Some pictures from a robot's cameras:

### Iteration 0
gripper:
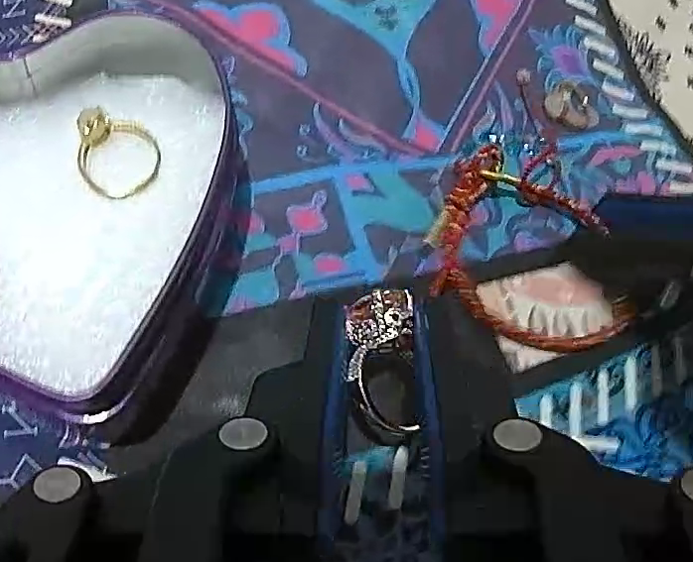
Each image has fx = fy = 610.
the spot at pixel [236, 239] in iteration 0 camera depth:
156mm

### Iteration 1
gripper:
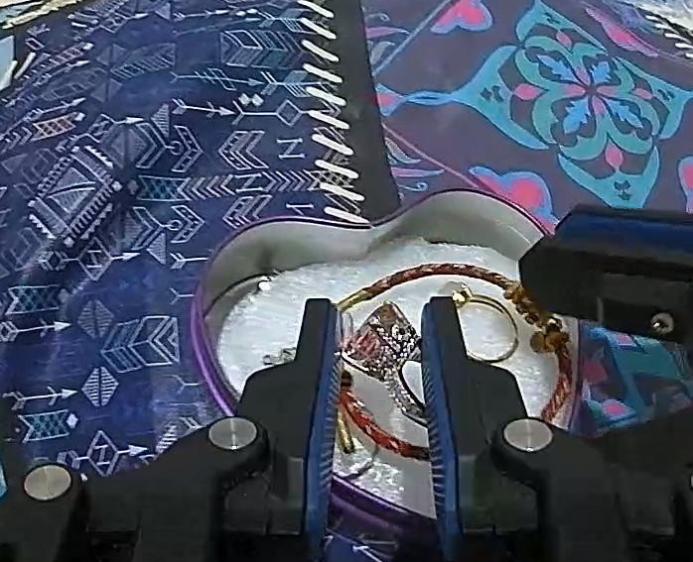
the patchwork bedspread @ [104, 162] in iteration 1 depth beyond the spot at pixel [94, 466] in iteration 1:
27mm
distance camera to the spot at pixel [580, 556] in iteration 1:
61mm
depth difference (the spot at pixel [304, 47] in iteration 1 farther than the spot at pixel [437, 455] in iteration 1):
130mm
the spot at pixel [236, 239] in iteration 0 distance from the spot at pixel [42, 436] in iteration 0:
71mm
